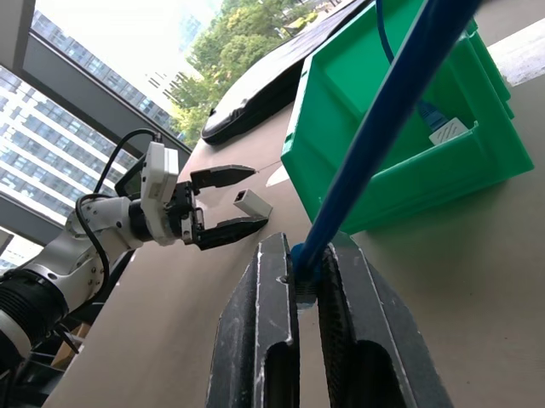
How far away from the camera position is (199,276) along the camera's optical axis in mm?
384

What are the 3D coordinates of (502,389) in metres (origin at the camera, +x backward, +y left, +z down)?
(-0.135, -0.095, 0.075)

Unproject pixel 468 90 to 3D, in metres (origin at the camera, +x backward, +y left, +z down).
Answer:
(-0.158, -0.095, -0.055)

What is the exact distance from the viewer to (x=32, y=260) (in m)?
0.320

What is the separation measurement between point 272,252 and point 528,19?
0.989 ft

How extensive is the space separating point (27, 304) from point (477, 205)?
0.346 meters

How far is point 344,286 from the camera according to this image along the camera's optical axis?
0.223ft

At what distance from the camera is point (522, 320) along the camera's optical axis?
0.469 ft

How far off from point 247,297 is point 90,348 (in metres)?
0.576

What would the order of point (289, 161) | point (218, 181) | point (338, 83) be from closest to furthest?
1. point (289, 161)
2. point (338, 83)
3. point (218, 181)

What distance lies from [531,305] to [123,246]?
1.144 feet

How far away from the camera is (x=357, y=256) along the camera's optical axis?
0.255 ft

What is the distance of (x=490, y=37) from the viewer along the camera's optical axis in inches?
10.61

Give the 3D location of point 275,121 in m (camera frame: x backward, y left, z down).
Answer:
(-0.516, -0.010, -0.129)

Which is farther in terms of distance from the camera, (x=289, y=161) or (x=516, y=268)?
(x=289, y=161)

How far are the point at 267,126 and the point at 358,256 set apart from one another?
471mm

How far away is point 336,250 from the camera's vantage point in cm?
8.0

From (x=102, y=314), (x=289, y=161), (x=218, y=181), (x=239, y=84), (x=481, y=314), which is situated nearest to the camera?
(x=481, y=314)

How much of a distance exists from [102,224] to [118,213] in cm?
2.0

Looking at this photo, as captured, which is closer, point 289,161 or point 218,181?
point 289,161

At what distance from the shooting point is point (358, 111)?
312mm

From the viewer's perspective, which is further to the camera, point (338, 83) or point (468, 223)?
point (338, 83)

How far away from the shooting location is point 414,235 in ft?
0.687
